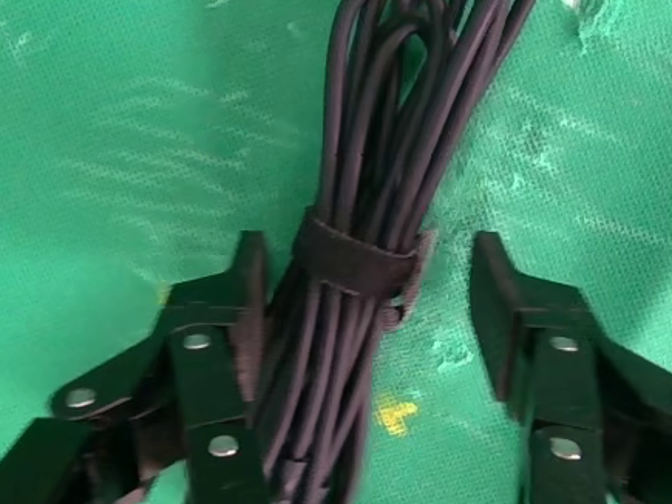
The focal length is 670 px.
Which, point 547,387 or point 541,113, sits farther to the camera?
point 541,113

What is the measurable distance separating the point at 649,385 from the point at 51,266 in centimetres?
14.0

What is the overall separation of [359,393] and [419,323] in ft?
0.086

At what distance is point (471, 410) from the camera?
18.3 centimetres

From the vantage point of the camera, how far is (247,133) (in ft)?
0.534

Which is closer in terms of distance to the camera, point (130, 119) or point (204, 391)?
point (204, 391)

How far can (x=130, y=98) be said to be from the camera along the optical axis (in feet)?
0.528

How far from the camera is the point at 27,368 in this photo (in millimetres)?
178

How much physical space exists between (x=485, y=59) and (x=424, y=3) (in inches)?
0.72

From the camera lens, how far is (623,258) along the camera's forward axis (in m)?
0.173

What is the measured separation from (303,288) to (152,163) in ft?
0.163

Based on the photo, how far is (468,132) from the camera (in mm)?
164

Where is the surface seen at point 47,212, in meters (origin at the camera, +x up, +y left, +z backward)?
(0.010, 0.072, -0.168)

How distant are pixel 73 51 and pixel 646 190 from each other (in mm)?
144

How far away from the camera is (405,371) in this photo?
0.589ft

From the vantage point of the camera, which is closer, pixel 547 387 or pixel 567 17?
pixel 547 387

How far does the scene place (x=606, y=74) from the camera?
0.161m

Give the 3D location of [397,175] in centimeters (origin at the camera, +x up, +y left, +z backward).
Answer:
(1.7, -1.3, -14.5)

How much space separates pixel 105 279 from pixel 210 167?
0.040m

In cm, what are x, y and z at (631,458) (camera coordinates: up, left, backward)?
(-3.5, -4.9, -11.3)

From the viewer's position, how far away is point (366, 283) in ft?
0.483
